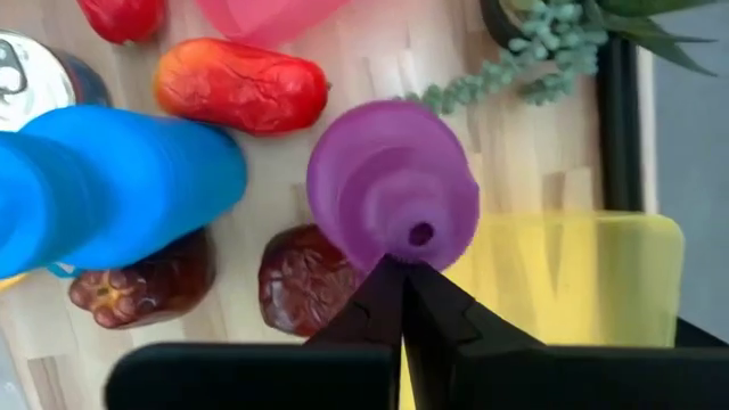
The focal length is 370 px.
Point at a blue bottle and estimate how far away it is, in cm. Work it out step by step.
Position in the image: (120, 178)
Edge pixels: (112, 108), (127, 265)
Span in the image = sqrt((127 - 112)^2 + (265 - 108)^2) = 158 px
Actual span: about 6.8 cm
Distance = focal length * actual span / span in the image = 370 * 6.8 / 158 = 15.9 cm
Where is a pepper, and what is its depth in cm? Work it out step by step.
Position in the image: (231, 84)
Edge pixels: (158, 67), (323, 108)
Span in the image = sqrt((323 - 158)^2 + (108 - 67)^2) = 170 px
Actual span: about 10.7 cm
Distance = focal length * actual span / span in the image = 370 * 10.7 / 170 = 23.3 cm
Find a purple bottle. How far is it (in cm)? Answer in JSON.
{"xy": [391, 183], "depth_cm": 10.8}
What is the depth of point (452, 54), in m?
0.281
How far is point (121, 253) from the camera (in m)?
0.158
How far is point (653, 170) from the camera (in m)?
0.300
